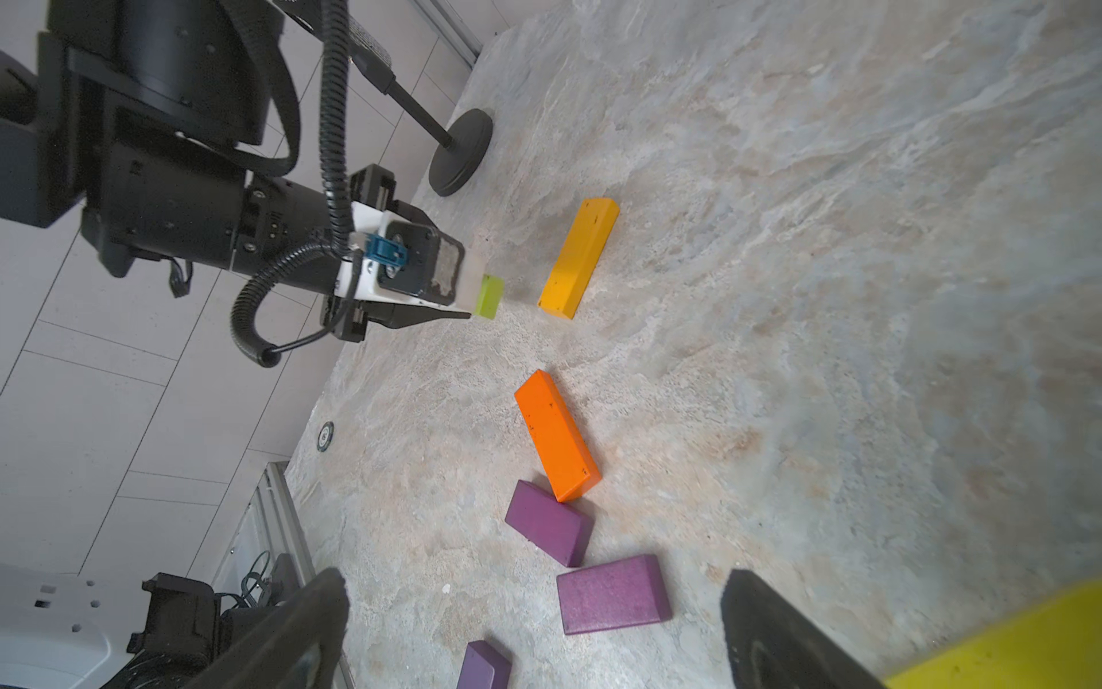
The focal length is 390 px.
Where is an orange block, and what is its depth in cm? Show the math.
Pixel: (560, 446)
Opposite edges: (526, 381), (582, 493)
Apparent size = sqrt((582 - 526)**2 + (493 - 381)**2) = 125 px
True size ~ 9.0 cm
Distance = focal length * true size / apparent size = 390 * 9.0 / 125 = 28.1 cm
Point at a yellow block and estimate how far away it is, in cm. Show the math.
Pixel: (598, 211)
Opposite edges: (553, 314), (604, 198)
Apparent size = sqrt((604 - 553)**2 + (314 - 198)**2) = 127 px
True size ~ 9.6 cm
Distance = focal length * true size / apparent size = 390 * 9.6 / 127 = 29.5 cm
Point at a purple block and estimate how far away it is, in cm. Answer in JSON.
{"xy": [610, 596], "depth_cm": 21.0}
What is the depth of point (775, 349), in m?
0.206
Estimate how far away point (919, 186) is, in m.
0.187
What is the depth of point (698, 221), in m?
0.262
